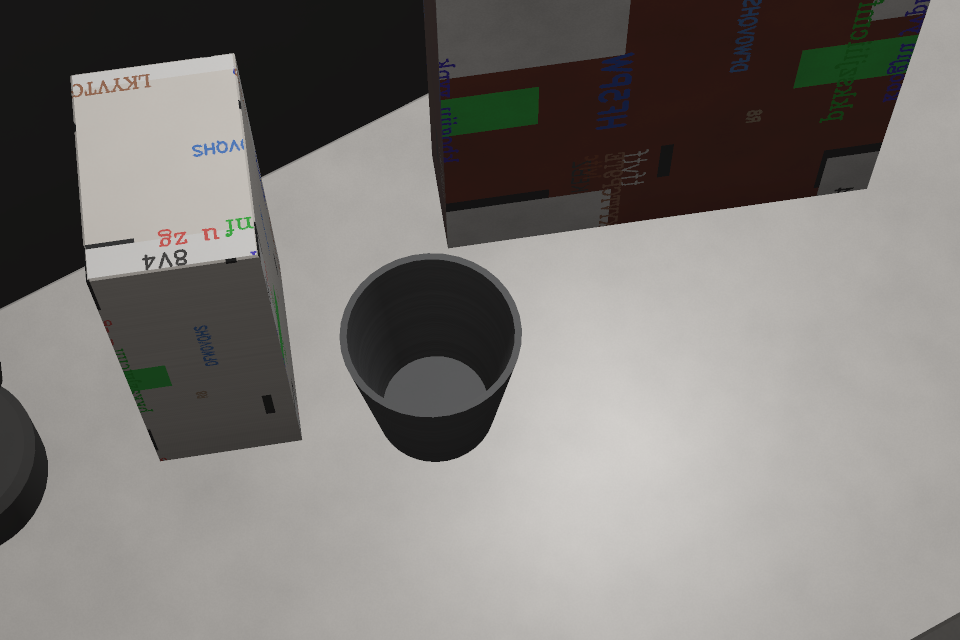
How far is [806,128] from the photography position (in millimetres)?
870

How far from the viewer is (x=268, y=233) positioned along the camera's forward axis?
2.734 ft

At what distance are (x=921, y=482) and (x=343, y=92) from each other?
403mm

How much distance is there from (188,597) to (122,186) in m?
0.205

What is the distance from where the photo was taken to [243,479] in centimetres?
86.7

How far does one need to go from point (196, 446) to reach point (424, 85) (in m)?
0.337

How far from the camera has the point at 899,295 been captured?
0.905 metres

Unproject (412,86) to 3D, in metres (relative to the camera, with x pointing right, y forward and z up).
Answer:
(-0.039, 1.116, 0.135)

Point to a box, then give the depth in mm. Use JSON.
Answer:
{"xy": [184, 254], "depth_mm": 718}

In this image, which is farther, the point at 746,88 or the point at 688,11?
the point at 746,88

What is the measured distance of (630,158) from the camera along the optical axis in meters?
0.869

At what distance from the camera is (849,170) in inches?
35.87

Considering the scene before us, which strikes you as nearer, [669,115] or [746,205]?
[669,115]

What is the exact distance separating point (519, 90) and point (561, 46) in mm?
33

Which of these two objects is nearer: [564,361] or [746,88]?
[746,88]

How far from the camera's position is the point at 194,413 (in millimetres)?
831

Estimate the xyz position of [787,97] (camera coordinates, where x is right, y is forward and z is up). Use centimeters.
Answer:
(13.4, 84.3, 9.7)

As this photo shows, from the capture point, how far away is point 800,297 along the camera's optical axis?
0.905 metres
